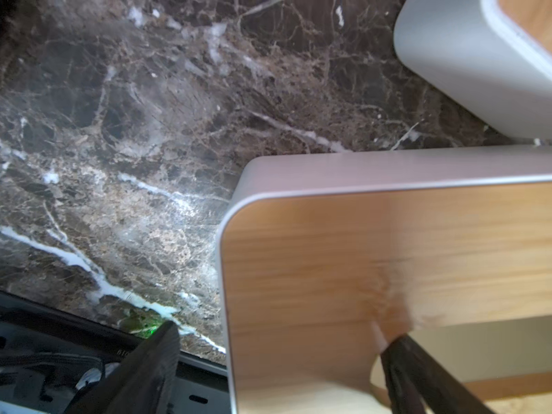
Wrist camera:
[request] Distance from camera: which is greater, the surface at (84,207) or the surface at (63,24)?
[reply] I'd go with the surface at (84,207).
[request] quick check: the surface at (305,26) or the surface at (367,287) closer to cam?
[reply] The surface at (367,287), by the look of it.
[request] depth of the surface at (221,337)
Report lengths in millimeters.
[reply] Around 191 millimeters.
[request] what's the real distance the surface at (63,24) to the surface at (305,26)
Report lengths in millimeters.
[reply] I'd say 133 millimeters.
